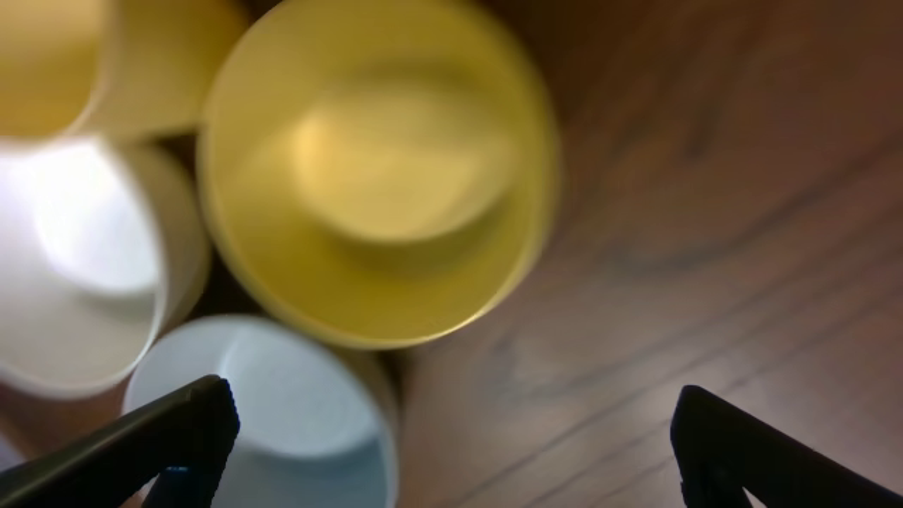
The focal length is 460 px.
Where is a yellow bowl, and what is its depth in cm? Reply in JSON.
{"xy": [377, 288], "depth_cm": 19.3}
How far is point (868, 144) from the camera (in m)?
0.160
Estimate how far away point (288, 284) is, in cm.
17.3
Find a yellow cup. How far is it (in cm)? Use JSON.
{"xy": [110, 62], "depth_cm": 11.7}
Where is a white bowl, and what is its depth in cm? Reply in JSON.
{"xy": [312, 459], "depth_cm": 23.3}
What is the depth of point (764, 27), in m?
0.158
